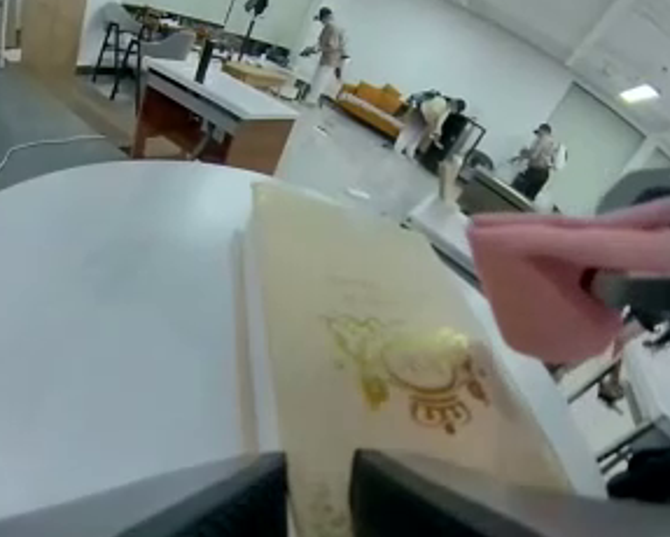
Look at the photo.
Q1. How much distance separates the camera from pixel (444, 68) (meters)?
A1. approximately 5.12 m

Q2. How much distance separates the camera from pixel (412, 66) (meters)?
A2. approximately 5.29 m

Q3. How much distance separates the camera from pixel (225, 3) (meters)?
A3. approximately 3.97 m

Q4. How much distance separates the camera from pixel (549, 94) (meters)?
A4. approximately 4.69 m

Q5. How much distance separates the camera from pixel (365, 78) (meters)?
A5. approximately 5.62 m

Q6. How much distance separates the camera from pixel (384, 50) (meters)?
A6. approximately 5.34 m

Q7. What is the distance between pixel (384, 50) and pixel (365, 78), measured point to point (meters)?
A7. approximately 0.56 m

